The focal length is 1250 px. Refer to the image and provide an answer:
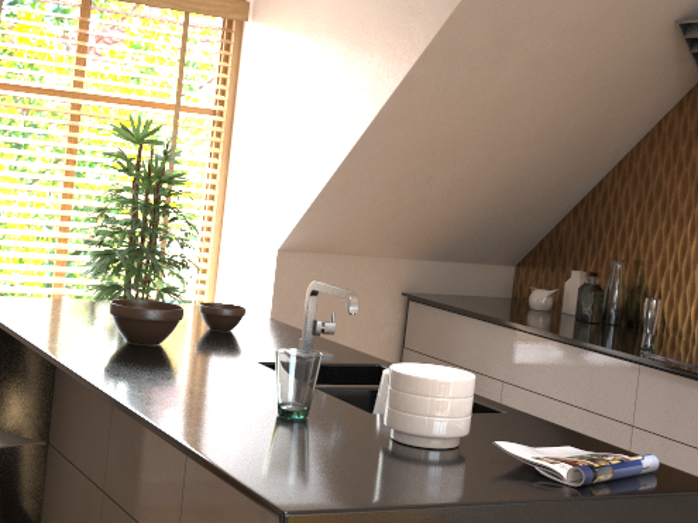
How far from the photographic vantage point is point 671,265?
503 centimetres

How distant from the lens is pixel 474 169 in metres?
5.12

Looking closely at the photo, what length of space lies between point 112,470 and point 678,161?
2614 mm

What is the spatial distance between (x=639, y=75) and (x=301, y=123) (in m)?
1.39

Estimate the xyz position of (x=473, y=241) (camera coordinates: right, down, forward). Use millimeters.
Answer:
(561, -90, 5635)

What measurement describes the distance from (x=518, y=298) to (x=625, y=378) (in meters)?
1.57

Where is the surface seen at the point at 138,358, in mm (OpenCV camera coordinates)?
(-544, 251, 3256)

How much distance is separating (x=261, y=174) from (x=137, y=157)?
23.7 inches

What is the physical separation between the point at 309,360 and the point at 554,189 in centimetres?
294

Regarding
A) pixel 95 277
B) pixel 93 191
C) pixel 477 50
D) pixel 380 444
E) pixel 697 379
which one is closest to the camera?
pixel 380 444

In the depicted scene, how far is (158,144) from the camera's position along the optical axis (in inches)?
202

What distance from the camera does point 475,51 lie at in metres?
4.45

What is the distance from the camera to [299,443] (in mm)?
2488

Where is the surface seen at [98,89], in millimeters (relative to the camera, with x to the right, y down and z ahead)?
(-1116, -766, 5540)

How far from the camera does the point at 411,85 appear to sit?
14.9ft

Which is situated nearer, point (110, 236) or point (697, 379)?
point (697, 379)

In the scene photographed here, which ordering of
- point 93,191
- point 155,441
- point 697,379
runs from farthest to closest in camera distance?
point 93,191, point 697,379, point 155,441

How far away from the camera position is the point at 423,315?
5.50 metres

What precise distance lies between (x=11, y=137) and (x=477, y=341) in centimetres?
214

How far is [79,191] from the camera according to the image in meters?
5.45

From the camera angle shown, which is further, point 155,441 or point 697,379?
point 697,379

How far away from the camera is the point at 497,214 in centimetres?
548

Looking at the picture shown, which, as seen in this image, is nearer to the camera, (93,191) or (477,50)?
(477,50)
